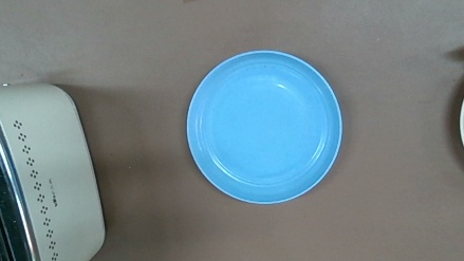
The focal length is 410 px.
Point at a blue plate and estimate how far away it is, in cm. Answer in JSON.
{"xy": [263, 113], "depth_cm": 53.8}
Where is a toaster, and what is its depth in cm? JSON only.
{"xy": [1, 150], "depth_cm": 38.7}
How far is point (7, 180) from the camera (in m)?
0.391
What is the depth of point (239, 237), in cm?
57.9
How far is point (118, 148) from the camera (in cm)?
56.5
